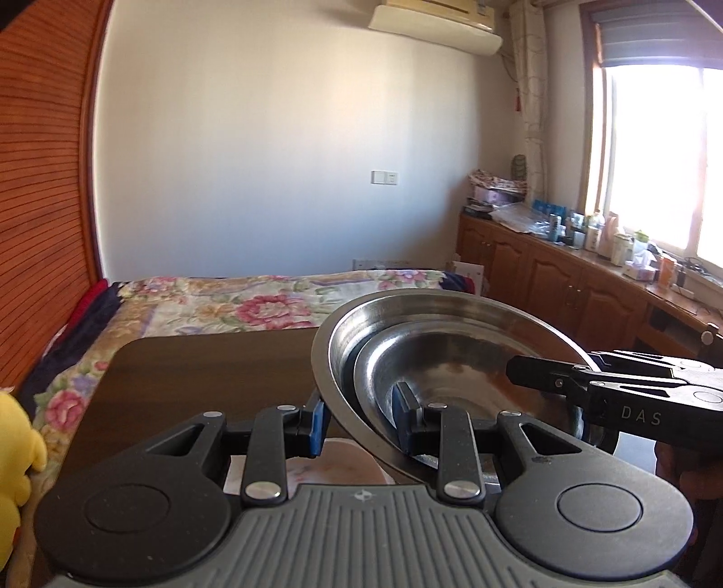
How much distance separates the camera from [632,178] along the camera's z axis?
1.347 m

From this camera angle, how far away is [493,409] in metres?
0.192

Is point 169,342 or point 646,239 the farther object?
point 646,239

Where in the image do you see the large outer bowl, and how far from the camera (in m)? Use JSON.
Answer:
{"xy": [457, 312], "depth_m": 0.216}

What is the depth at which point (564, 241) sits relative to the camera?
1563mm

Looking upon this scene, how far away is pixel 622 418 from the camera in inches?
4.49

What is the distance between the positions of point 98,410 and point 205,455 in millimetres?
357

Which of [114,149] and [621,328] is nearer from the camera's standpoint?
[621,328]

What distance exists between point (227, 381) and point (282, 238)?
1.823m

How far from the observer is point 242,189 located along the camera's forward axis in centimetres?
187.8

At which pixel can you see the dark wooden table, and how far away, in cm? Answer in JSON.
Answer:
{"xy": [204, 376], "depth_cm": 37.7}

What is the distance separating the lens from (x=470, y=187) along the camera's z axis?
222.2cm

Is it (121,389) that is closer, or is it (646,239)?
(121,389)

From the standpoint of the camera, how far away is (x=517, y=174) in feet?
6.991

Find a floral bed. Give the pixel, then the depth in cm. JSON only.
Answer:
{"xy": [253, 308], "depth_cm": 115.9}

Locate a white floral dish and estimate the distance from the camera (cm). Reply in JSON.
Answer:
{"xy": [335, 462], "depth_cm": 26.4}

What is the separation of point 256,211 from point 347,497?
6.974 feet

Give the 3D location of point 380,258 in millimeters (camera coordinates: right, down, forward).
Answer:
(104, -383, 2291)

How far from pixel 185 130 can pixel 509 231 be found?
6.721 feet

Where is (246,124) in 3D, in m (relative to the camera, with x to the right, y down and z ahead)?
(-0.714, -1.150, 1.716)

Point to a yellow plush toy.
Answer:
[14,452]

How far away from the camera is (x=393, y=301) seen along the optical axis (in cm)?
20.7
